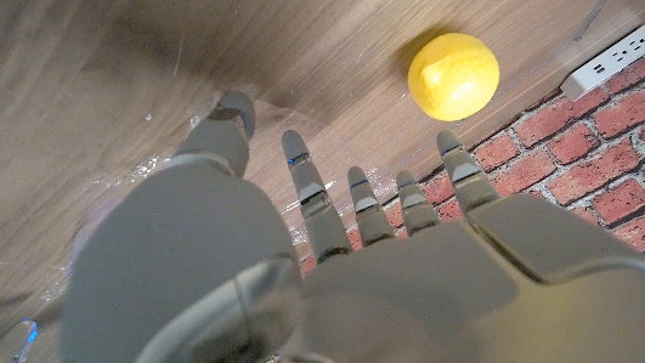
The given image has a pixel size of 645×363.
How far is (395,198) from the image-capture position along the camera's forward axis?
0.746 m

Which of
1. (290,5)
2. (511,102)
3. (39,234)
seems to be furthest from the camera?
(511,102)

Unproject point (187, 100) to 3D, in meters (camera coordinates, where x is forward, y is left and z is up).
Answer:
(0.148, 0.071, 0.040)

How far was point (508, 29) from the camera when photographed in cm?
24.9

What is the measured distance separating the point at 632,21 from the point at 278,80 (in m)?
0.646

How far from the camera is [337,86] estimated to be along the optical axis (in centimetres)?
19.9

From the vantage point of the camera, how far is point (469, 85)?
17.9 cm

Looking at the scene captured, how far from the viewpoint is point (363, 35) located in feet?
0.550

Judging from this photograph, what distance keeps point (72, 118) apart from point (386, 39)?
17.6 centimetres

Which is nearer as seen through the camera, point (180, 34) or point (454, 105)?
point (180, 34)

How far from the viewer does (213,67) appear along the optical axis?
0.454 ft

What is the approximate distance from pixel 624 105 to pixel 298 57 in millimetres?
771

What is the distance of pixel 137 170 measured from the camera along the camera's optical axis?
0.579ft

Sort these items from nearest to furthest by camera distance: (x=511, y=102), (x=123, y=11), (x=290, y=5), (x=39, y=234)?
1. (x=123, y=11)
2. (x=290, y=5)
3. (x=39, y=234)
4. (x=511, y=102)

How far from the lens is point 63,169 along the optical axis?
0.150 metres

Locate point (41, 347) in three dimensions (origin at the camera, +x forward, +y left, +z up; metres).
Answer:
(0.374, 0.355, -0.194)

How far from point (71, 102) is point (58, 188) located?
6.5 cm

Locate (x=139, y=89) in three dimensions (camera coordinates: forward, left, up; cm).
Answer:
(13.0, 8.4, 3.9)

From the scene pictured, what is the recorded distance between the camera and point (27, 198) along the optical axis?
156 millimetres

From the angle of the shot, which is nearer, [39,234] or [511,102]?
[39,234]

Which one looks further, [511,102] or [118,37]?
[511,102]

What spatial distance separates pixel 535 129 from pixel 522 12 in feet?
1.614

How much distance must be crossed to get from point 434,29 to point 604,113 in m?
0.644
